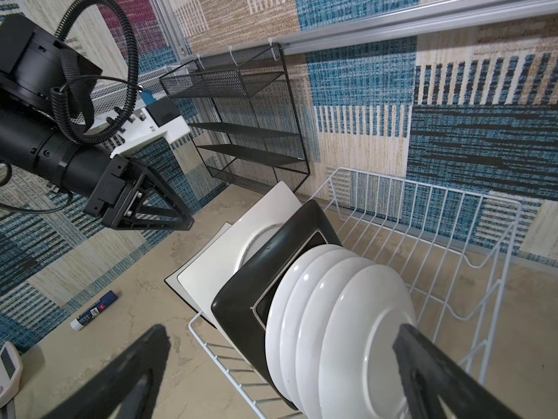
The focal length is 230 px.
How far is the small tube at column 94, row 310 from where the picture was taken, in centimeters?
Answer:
56.9 cm.
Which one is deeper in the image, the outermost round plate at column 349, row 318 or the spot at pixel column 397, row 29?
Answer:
The spot at pixel column 397, row 29.
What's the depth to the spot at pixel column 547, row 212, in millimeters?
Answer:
384 mm.
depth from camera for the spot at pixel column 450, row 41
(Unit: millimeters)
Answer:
342 mm.
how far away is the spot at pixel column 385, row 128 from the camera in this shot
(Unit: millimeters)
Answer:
477 mm.
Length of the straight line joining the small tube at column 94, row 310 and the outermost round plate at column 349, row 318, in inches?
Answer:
24.3 in.
